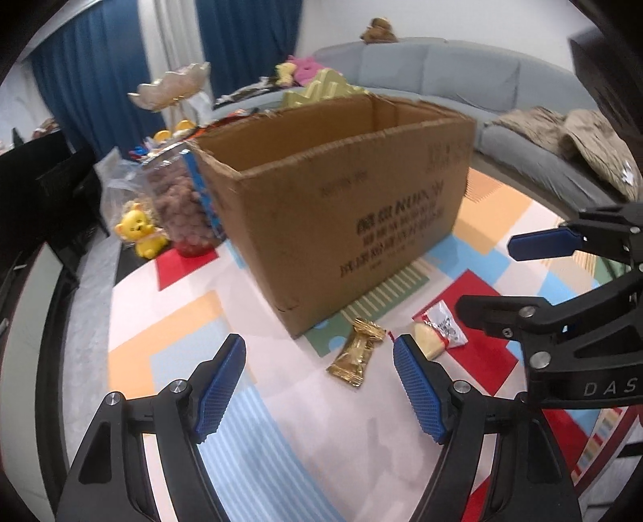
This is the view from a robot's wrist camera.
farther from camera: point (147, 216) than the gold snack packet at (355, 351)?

yes

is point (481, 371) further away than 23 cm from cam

no

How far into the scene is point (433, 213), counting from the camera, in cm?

around 21.5 cm

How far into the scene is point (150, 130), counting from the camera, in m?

around 1.628 m

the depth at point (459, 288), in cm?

around 22.3 cm

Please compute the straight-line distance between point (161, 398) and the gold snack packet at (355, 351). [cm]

around 15.1 cm

